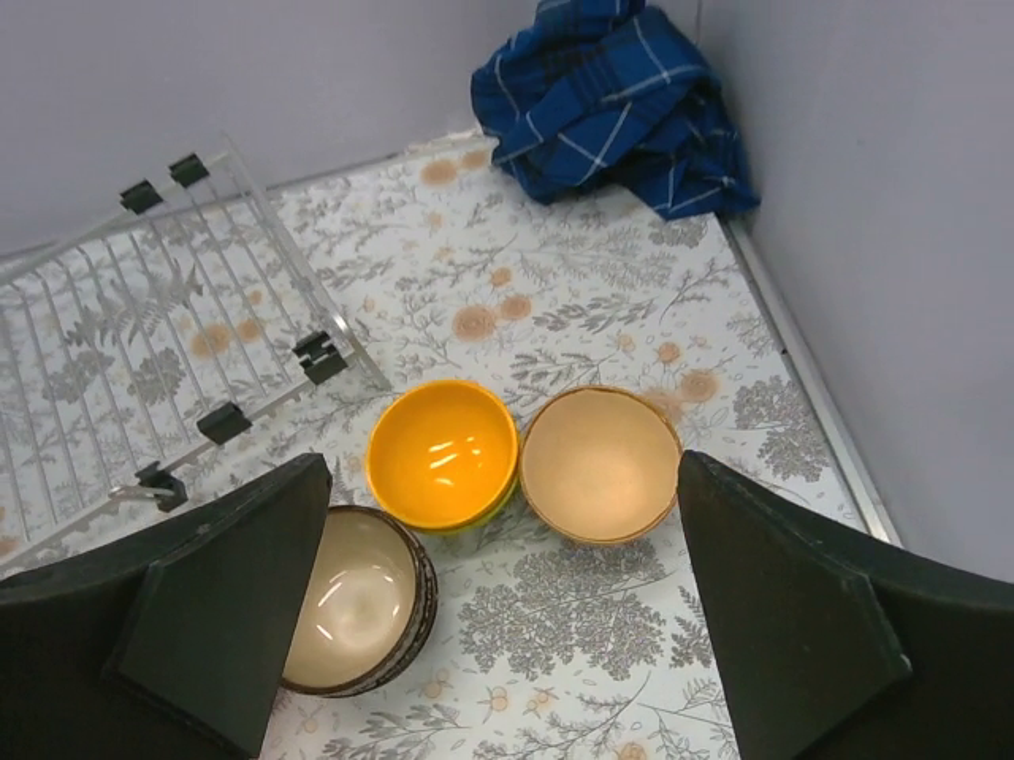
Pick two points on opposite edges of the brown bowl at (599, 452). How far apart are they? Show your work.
Physical span: about 11.0 cm
Edge pixels: (589, 543), (609, 389)
Span in pixels = sqrt((609 - 589)^2 + (543 - 389)^2) = 155 px
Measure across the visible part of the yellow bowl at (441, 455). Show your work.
Physical span: about 10.9 cm
Edge pixels: (366, 456), (517, 456)
Span in pixels = 517 - 366 = 151 px
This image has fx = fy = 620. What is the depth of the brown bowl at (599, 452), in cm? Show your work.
Depth = focal length * physical span / span in pixels = 620 * 11.0 / 155 = 44.0 cm
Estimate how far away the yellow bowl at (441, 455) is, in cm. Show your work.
Depth = focal length * physical span / span in pixels = 620 * 10.9 / 151 = 44.8 cm
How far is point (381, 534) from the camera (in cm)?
40.3
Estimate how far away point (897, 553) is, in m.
0.09
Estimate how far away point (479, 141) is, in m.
0.68
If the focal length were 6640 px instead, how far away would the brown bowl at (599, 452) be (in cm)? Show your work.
Depth = focal length * physical span / span in pixels = 6640 * 11.0 / 155 = 471.2 cm
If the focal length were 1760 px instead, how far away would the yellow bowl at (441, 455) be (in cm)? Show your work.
Depth = focal length * physical span / span in pixels = 1760 * 10.9 / 151 = 127.0 cm
